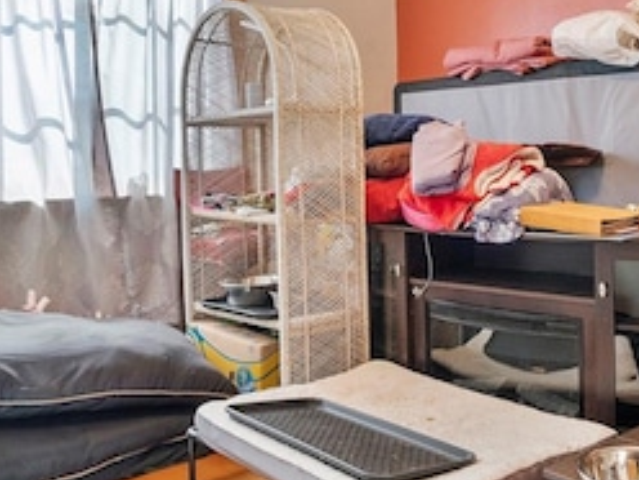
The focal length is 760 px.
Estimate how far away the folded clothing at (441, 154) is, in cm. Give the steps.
Edge pixels: (439, 121), (439, 195)
True span ≈ 26.9 cm
Span in pixels = 195 - 121 = 74 px
Distance = focal length * true span / span in pixels = 760 * 26.9 / 74 = 276.3 cm
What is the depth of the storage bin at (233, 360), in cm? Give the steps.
Edge pixels: (186, 332), (279, 356)
True span ≈ 36.8 cm
Span in pixels = sqrt((279 - 186)^2 + (356 - 332)^2) = 96 px
Distance = focal length * true span / span in pixels = 760 * 36.8 / 96 = 291.3 cm
